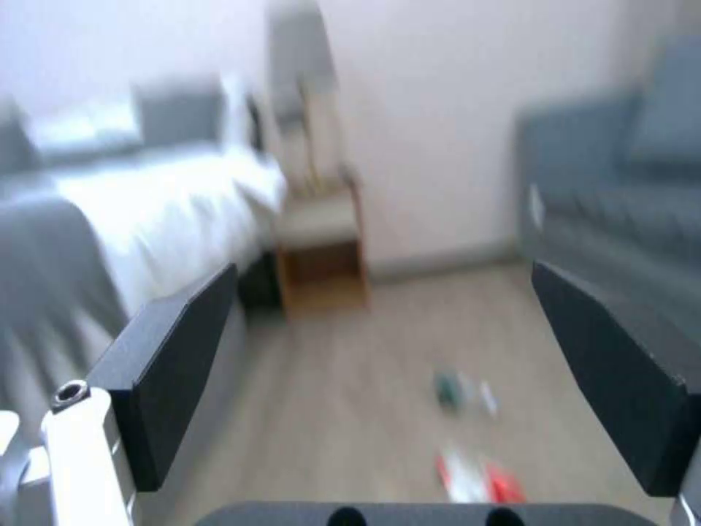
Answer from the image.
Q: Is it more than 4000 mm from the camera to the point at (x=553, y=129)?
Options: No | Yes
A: No
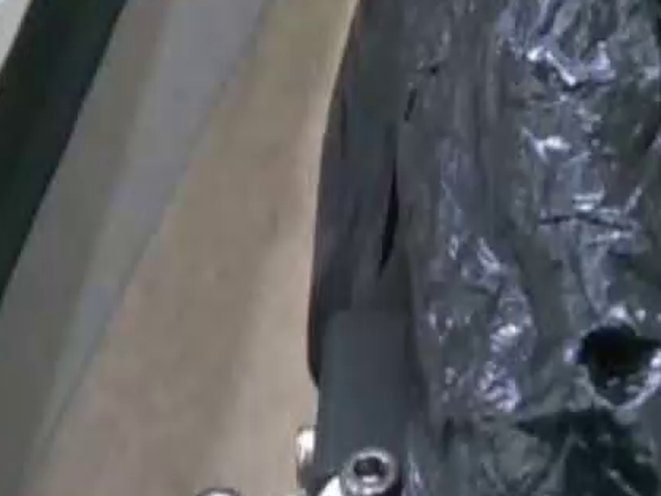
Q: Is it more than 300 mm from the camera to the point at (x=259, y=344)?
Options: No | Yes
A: Yes
